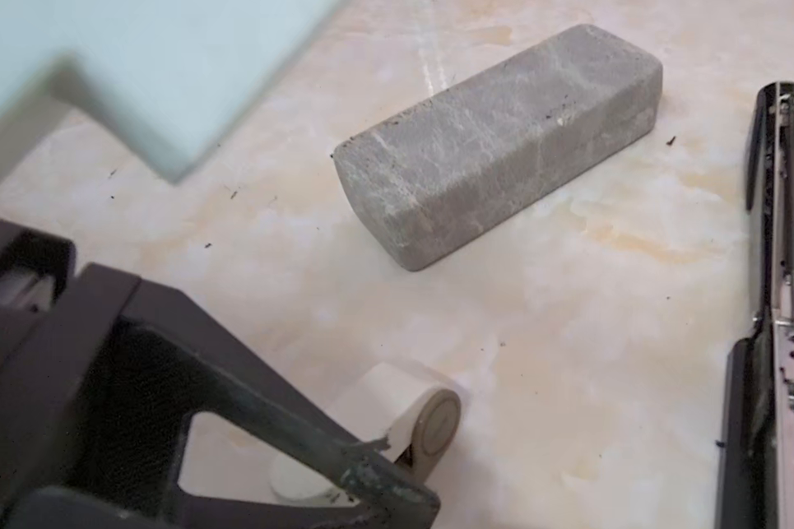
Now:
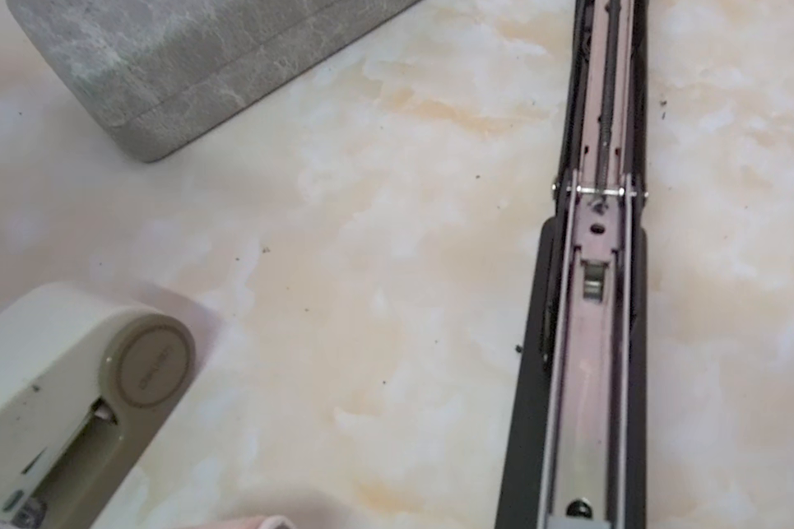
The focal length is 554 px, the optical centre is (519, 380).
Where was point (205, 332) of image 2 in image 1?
[464, 404]
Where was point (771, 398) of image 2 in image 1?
out of view
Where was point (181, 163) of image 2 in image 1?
[435, 273]
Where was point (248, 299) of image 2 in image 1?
[491, 380]
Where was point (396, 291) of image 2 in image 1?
[606, 385]
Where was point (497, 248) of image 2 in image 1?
[687, 357]
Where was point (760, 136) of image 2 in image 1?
out of view
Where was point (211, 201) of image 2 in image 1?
[460, 303]
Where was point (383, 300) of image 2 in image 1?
[596, 391]
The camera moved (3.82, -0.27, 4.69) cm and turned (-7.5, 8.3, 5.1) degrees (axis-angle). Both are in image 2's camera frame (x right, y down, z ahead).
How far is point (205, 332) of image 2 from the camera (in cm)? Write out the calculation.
Match in image 1: (464, 404)
Lens distortion: small
With the camera's turn undone = (464, 404) rotated by (7.5, -8.3, -5.1) degrees = (380, 340)
Disparity in x = 380 - 205 = 175 px
Pixels from centre = 380 - 519 = -139 px
Depth = (focal length × move right - pixels from centre × move ahead) / disparity = (554 × 3.82 - (-139) × 4.69) / 175 = (2116.28 - (-651.91)) / 175 = 2768.19 / 175 = 15.8 cm
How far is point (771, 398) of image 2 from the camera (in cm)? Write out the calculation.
Match in image 1: out of view, so can't triangulate
Depth ≈ 14.7 cm
